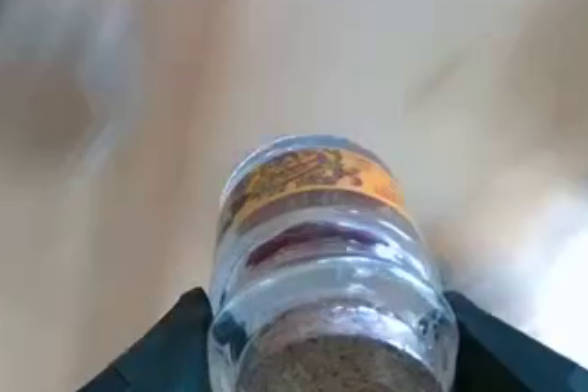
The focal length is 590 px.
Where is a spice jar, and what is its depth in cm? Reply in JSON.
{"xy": [334, 329], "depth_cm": 7.9}
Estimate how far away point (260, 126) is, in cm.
20.1
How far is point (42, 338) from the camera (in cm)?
20.9
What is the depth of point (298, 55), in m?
0.195
